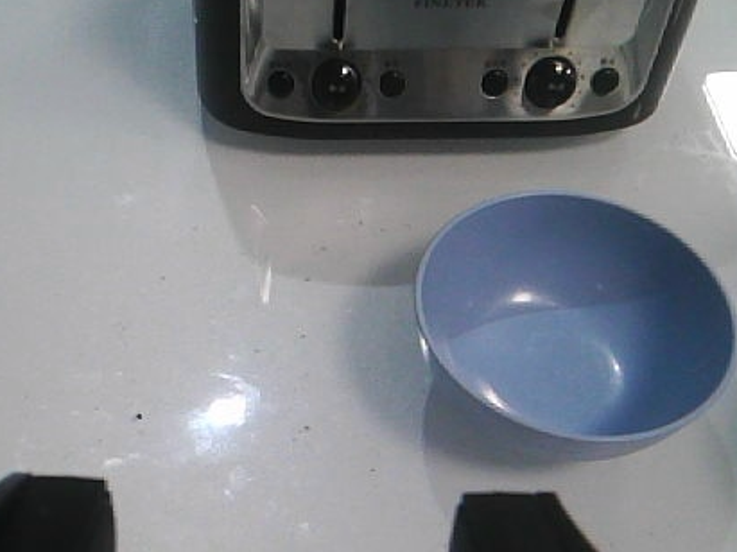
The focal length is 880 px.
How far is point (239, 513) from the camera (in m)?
0.381
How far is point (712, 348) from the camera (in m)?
0.375
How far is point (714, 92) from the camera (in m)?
0.547
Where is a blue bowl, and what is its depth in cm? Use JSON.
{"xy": [571, 314], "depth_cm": 43.5}
